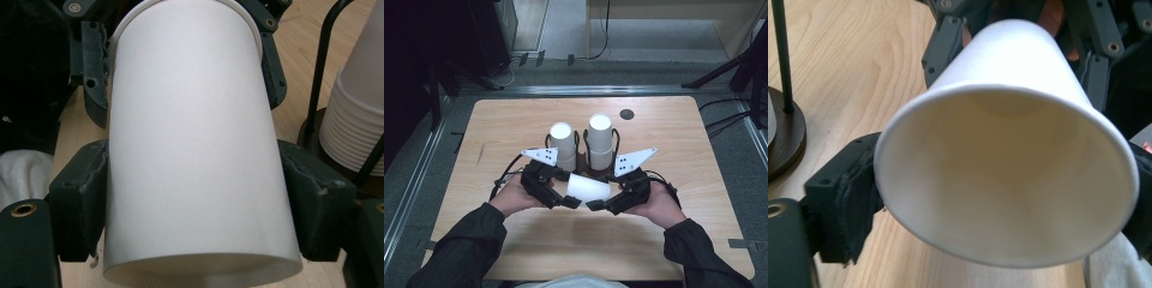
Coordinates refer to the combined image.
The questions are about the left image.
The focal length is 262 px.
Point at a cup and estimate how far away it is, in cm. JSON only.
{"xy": [196, 149], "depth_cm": 6.7}
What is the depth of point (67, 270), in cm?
22.1
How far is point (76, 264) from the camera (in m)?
0.223
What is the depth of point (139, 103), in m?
0.079
